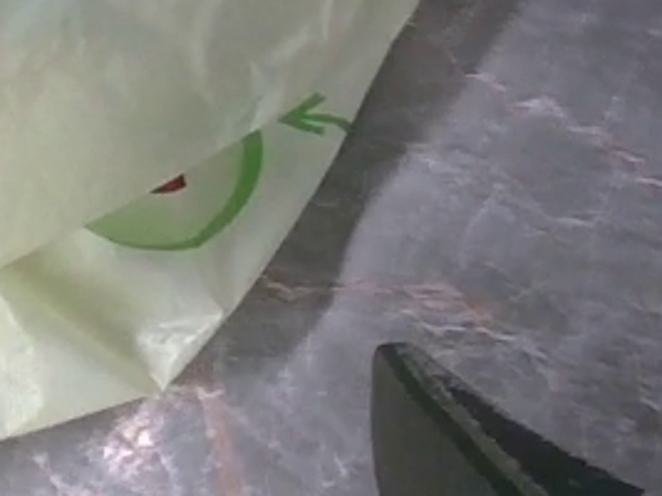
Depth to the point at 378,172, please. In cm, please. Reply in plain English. Its depth is about 21 cm.
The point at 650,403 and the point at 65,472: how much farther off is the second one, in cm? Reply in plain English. I'd say 4 cm.
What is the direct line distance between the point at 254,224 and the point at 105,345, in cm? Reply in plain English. They're about 4 cm apart.
